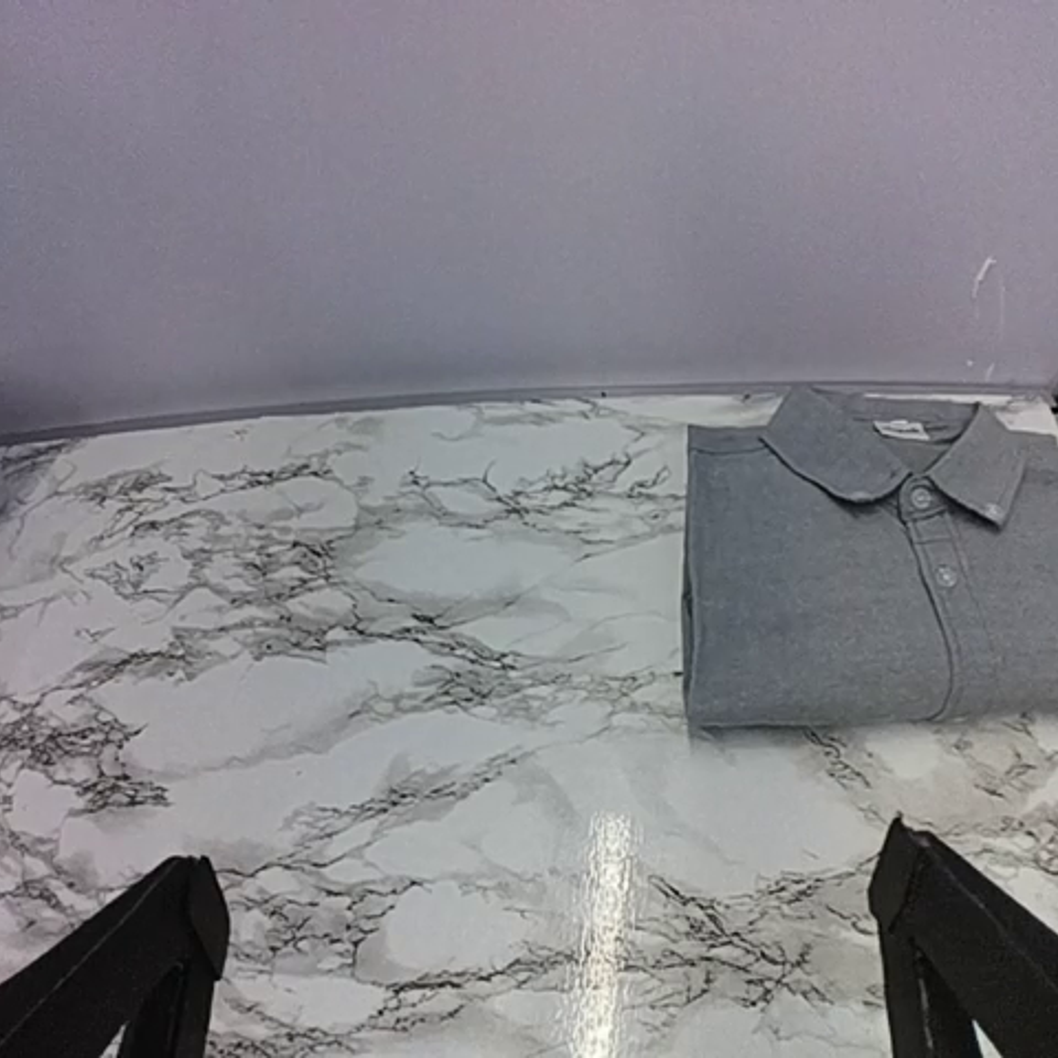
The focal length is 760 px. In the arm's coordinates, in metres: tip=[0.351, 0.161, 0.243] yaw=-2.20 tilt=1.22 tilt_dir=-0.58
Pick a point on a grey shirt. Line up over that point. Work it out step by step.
Grey shirt: at (900, 574)
Where the gripper would land: (617, 1038)
Error right in the picture ≈ 0.162 m
Error up in the picture ≈ 0.197 m
Picture right, in the arm's axes = (cos(yaw), sin(yaw)) = (cos(-2.20), sin(-2.20)) = (-0.589, -0.808)
Picture up, in the arm's axes = (-sin(yaw), cos(yaw)) = (0.808, -0.589)
Move = error right × picture right + error up × picture up = 0.162 × (-0.589, -0.808) + 0.197 × (0.808, -0.589) = (0.064, -0.247) m
Target = tip + move = (0.351, 0.161) + (0.064, -0.247) = (0.415, -0.086) m
Distance to move = √(0.064² + (-0.247)²) = 0.255 m
Already lined up (within 0.02 m)? 0.255 ≥ 0.02, so no
